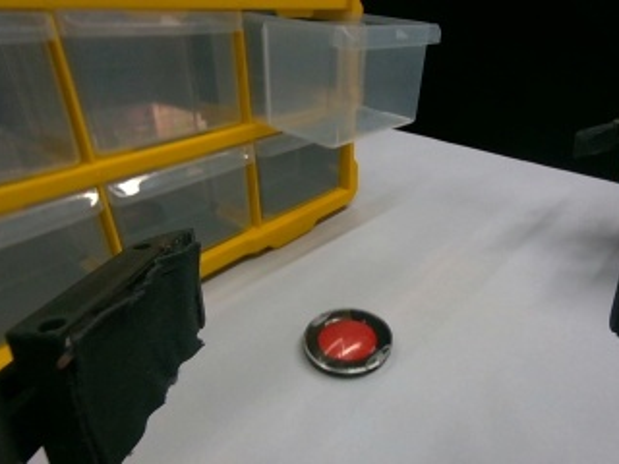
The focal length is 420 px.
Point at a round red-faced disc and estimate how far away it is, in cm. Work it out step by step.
Position in the image: (349, 335)
Edge pixels: (304, 343), (389, 343)
Apparent size = 389 - 304 = 85 px
True size ≈ 5.8 cm
Distance from the camera = focal length × true size / apparent size = 420 × 5.8 / 85 = 28.7 cm
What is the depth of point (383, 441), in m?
0.23
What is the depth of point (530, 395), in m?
0.27
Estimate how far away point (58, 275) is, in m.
0.26
